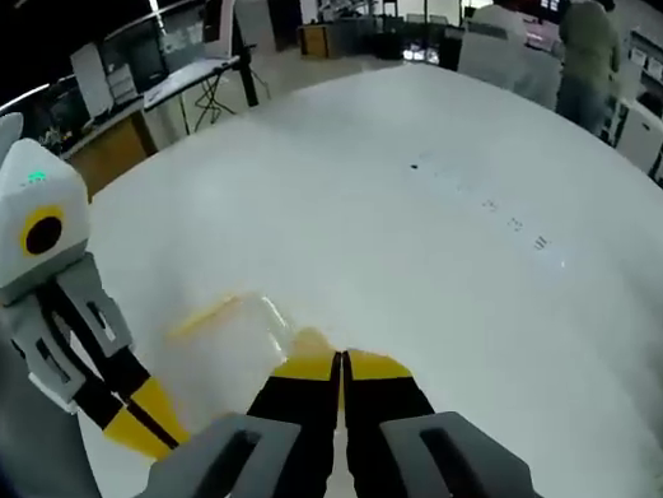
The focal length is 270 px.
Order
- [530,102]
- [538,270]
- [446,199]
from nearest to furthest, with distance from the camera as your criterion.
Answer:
[538,270]
[446,199]
[530,102]

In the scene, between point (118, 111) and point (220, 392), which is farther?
point (118, 111)

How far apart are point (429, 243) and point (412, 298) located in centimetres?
7.2

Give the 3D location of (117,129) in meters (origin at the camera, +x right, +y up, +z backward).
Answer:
(-1.639, 0.872, -1.412)

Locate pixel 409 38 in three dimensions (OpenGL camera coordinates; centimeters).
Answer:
(138.9, 374.7, -360.2)

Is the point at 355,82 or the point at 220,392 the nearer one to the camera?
the point at 220,392

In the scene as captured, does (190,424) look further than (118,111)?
No

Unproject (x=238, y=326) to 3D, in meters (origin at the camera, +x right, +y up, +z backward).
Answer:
(-0.092, -0.078, -0.249)

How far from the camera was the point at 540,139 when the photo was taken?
416 mm

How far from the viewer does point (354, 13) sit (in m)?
3.68

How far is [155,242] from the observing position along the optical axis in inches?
13.49

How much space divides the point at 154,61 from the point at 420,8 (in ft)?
16.53

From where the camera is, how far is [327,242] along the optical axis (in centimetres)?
30.4

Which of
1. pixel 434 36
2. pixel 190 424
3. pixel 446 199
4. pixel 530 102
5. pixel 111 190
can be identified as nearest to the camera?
pixel 190 424

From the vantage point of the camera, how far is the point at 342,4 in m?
3.58

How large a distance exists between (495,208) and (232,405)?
37.5 cm

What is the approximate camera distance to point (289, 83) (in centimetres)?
318.1

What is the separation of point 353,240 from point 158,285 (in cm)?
25.2

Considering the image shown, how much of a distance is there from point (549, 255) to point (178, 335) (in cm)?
43.3

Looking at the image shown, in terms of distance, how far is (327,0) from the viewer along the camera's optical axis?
3.56 metres

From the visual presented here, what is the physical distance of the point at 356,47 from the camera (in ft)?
12.77

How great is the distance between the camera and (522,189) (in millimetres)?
323

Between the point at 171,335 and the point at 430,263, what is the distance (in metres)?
0.29
